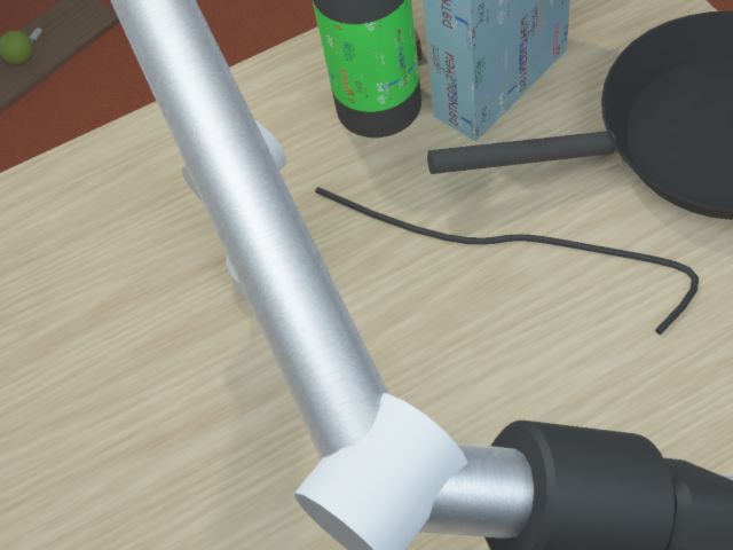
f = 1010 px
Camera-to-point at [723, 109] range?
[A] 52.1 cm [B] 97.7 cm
[B]
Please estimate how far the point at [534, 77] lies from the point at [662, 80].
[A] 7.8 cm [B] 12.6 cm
[B]
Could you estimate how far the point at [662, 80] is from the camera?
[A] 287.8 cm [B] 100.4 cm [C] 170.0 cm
[B]
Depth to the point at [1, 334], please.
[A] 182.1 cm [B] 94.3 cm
[B]
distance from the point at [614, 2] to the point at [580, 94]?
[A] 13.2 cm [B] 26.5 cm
[A]
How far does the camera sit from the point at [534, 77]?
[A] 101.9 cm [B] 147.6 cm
[A]
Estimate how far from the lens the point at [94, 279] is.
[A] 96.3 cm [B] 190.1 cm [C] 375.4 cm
[A]
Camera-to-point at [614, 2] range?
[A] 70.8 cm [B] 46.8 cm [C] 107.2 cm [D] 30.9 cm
[C]
